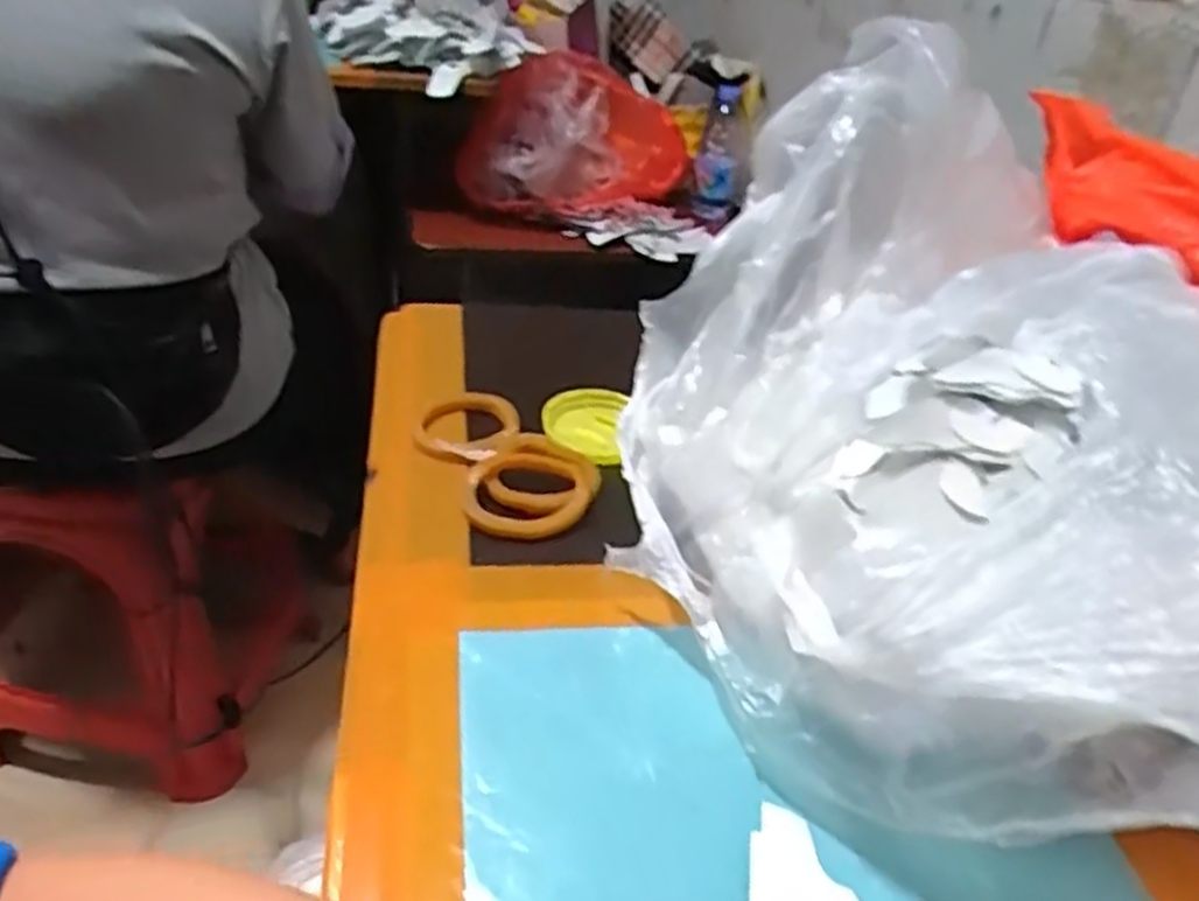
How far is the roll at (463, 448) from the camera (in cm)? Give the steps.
Edge pixels: (414, 429), (519, 429)
Actual size ≈ 6.1 cm
Size in the image = 519 - 414 = 105 px
Focal length ≈ 900 px
Distance from the camera = focal length · actual size / size in the image = 900 · 6.1 / 105 = 52.3 cm
